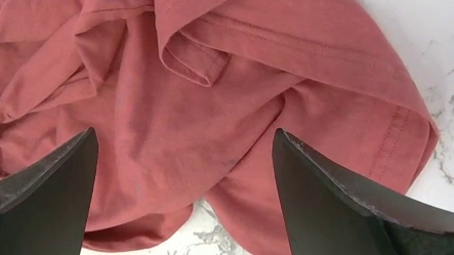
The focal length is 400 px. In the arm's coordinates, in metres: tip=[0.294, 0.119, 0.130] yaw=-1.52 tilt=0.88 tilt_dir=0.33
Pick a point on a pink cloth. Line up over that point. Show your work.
Pink cloth: at (177, 28)
Spot straight below the gripper: (234, 115)
Error right in the image ~ -0.027 m
Error up in the image ~ 0.050 m
Image right, in the arm's axes = (cos(yaw), sin(yaw)) = (cos(-1.52), sin(-1.52)) = (0.051, -0.999)
Image up, in the arm's axes = (-sin(yaw), cos(yaw)) = (0.999, 0.051)
Move = error right * image right + error up * image up = -0.027 * (0.051, -0.999) + 0.050 * (0.999, 0.051) = (0.049, 0.030) m
New position = tip + move = (0.294, 0.119) + (0.049, 0.030) = (0.343, 0.149) m
Distance to move = sqrt(0.049**2 + 0.030**2) = 0.057 m
Already lined up (within 0.02 m)? 0.057 >= 0.02, so no
